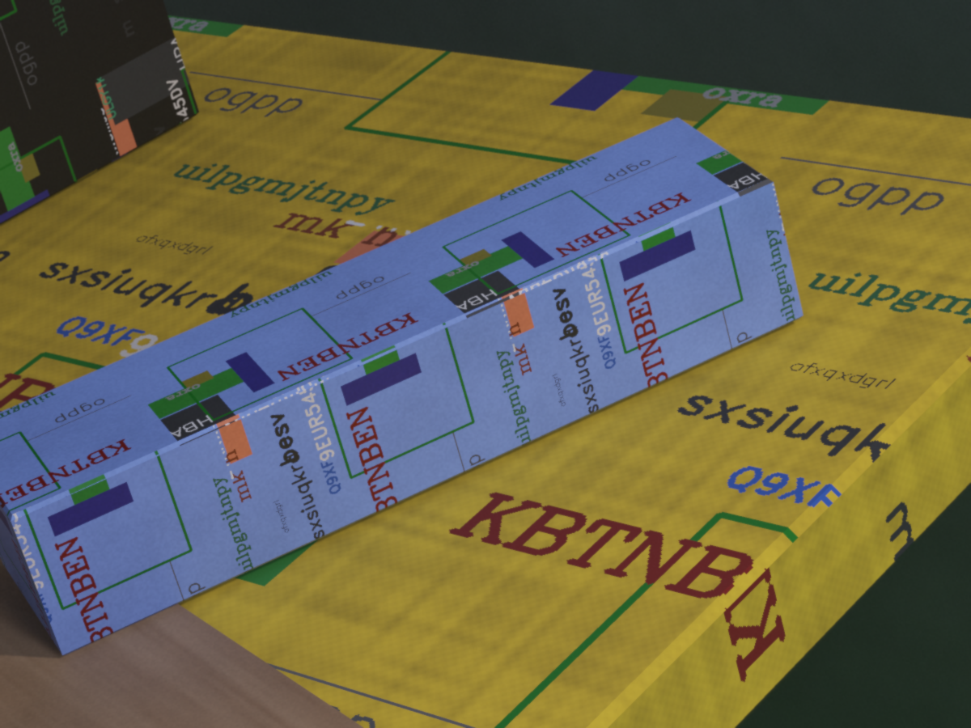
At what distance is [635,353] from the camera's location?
67.3 centimetres

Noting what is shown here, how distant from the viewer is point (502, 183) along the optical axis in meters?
0.782

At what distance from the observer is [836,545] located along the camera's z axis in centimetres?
63.3

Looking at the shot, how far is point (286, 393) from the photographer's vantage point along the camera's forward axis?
2.107 ft

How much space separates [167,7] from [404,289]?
1.468 ft

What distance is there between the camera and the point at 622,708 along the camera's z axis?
0.588 m

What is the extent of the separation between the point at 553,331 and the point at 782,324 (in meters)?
0.055

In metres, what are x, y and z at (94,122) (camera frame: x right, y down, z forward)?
(-0.104, -0.064, 0.838)

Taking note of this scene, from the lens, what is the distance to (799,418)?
656mm

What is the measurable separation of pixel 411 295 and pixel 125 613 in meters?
0.089

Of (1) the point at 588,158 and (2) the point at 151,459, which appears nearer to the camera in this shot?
(2) the point at 151,459

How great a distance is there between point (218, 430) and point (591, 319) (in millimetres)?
84

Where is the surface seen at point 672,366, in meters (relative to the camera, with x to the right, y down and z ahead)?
(0.040, 0.001, 0.678)

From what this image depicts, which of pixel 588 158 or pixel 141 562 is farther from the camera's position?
pixel 588 158

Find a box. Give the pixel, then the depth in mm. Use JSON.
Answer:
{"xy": [384, 378], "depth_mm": 650}

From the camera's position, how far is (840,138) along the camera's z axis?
0.758m

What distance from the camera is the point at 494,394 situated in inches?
26.07

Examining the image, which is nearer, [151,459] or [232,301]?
[151,459]
